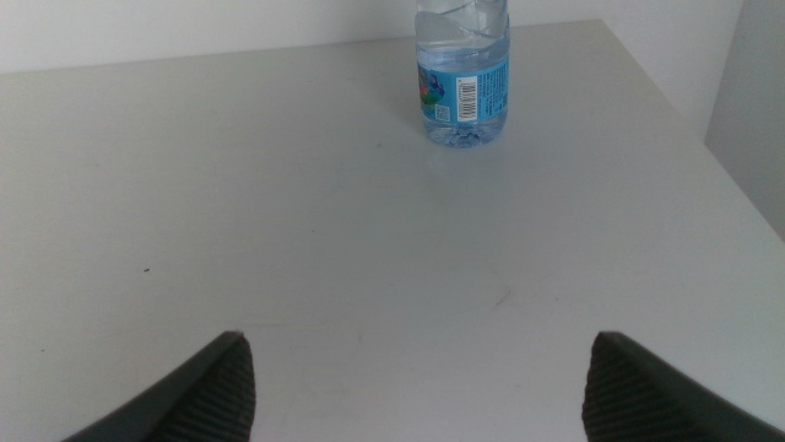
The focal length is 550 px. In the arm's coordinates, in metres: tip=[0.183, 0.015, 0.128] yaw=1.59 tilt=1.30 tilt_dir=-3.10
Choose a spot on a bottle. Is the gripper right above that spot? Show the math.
Bottle: at (461, 26)
Going straight down, the gripper lands: below the picture
Gap right in the picture ≈ 0.037 m
Gap up in the picture ≈ 0.289 m
Picture right, in the arm's axes = (cos(yaw), sin(yaw)) = (cos(1.59), sin(1.59)) = (-0.019, 1.000)
Picture up, in the arm's axes = (-sin(yaw), cos(yaw)) = (-1.000, -0.019)
Move = gap right × picture right + gap up × picture up = 0.037 × (-0.019, 1.000) + 0.289 × (-1.000, -0.019) = (-0.290, 0.032) m
Goal = tip + move = (0.183, 0.015) + (-0.290, 0.032) = (-0.107, 0.047) m
Length of the move = √((-0.290)² + 0.032²) = 0.292 m
Lined up (within 0.02 m)? 0.292 ≥ 0.02, so no
